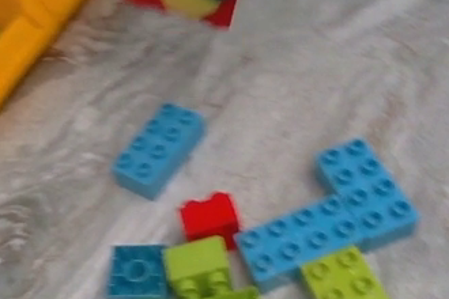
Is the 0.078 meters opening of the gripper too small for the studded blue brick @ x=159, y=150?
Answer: No.
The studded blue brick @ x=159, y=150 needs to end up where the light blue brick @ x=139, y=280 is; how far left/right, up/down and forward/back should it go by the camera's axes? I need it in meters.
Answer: left 0.009, down 0.076, back 0.052
